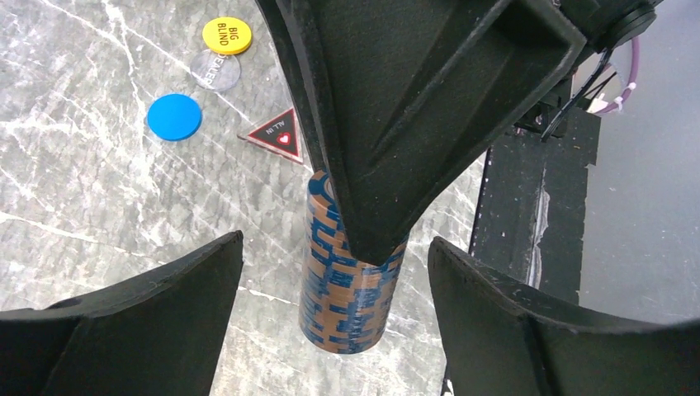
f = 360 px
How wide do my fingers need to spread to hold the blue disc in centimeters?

around 5.1 cm

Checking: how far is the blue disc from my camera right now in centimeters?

around 35.0 cm

